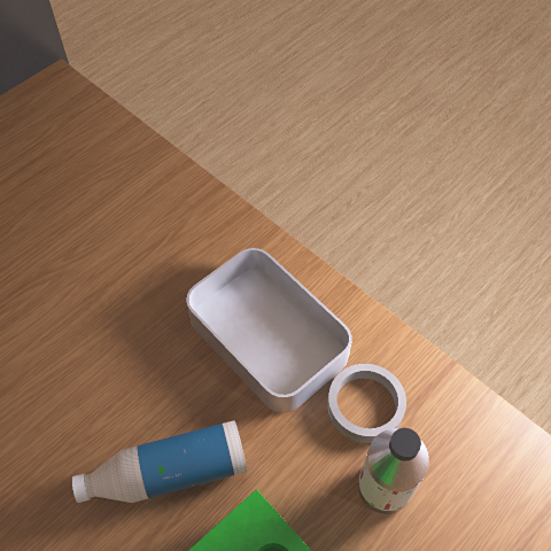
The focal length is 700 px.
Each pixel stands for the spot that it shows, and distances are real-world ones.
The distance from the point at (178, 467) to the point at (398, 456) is 250 mm.
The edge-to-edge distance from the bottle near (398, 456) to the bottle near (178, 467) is 130 mm.
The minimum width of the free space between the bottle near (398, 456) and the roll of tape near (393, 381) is 23 mm.
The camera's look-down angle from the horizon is 58 degrees.
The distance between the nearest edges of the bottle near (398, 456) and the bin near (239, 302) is 109 mm.
